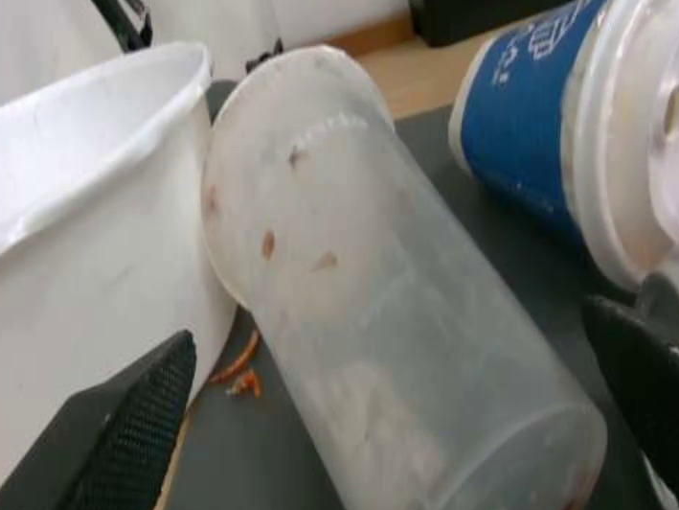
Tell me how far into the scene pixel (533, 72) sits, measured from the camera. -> Estimated at 186 millimetres.
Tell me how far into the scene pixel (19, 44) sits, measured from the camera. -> Estimated at 596 millimetres.
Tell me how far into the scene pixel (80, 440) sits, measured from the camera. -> Estimated at 80 millimetres.
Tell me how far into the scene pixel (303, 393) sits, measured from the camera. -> Estimated at 128 millimetres.
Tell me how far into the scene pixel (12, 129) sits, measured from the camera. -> Estimated at 298 millimetres.
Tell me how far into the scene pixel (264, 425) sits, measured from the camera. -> Estimated at 189 millimetres.
